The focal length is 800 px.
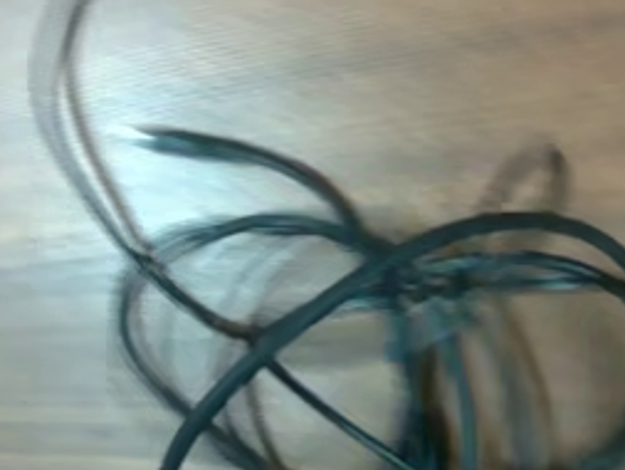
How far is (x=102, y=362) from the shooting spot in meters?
0.312

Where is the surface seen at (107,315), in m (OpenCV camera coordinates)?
(-0.079, 0.031, 0.311)

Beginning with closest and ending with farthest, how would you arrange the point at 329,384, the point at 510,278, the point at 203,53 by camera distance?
the point at 510,278, the point at 329,384, the point at 203,53

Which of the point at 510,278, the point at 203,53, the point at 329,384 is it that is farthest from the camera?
the point at 203,53

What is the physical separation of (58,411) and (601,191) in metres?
0.223

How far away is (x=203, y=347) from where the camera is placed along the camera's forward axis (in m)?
0.291

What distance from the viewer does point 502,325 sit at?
0.244 metres

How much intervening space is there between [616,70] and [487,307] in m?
0.079

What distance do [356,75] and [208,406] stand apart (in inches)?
5.04

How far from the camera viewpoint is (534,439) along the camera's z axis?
0.781 feet

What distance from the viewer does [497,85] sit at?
9.76 inches

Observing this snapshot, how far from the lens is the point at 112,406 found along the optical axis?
309 millimetres

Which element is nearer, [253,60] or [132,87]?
[253,60]

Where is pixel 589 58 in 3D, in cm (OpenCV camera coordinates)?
(8.1, -5.2, 23.6)

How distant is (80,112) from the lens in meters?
0.320

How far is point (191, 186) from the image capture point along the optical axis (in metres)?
0.296

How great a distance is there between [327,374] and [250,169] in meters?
0.077

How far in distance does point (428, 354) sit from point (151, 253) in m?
0.113

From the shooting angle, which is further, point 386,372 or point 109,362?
point 109,362

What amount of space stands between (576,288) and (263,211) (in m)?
0.109

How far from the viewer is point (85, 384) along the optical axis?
1.034 feet

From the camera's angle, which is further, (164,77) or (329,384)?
(164,77)

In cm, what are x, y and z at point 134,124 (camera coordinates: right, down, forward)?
(-6.7, -4.1, 30.8)
